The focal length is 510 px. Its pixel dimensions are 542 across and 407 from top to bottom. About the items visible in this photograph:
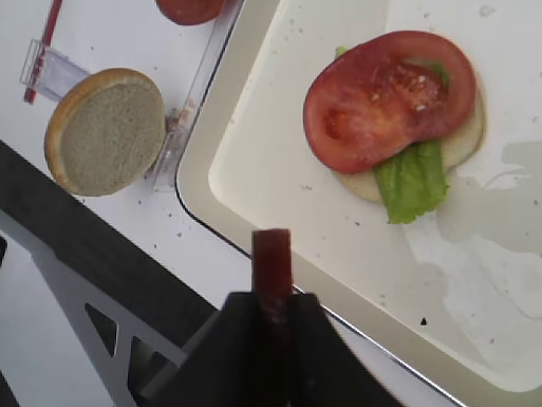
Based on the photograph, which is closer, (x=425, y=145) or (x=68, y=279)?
(x=425, y=145)

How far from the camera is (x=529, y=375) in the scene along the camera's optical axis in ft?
0.892

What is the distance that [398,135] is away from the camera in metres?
0.265

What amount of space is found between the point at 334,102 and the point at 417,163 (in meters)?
0.055

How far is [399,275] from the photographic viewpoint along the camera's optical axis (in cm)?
29.9

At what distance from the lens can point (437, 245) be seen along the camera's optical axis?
0.943 ft

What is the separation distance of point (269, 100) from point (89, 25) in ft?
0.563

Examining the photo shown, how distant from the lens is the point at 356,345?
1.040 ft

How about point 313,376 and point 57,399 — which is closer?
point 313,376

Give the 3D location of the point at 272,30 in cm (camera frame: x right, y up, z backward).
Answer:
(0.1, 11.0, -32.5)

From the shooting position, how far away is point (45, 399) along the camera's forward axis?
18.43 inches

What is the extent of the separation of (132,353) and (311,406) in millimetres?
477

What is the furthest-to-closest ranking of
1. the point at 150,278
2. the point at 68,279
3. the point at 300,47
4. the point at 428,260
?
the point at 150,278 → the point at 68,279 → the point at 300,47 → the point at 428,260

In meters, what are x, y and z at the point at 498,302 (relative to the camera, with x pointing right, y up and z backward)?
(0.120, -0.053, -0.276)

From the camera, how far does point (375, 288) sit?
0.307 metres

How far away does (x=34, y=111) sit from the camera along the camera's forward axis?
1.424 feet

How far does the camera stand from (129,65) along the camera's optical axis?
38.4 centimetres

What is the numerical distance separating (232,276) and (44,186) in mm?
1232

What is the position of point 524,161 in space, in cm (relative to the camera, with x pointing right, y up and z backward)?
(12.9, 2.2, -26.4)

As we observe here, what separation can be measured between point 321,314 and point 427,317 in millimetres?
209

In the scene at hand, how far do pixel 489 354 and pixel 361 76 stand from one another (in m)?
0.164

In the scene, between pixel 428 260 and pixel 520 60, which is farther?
pixel 428 260

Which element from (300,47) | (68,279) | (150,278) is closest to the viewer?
(300,47)
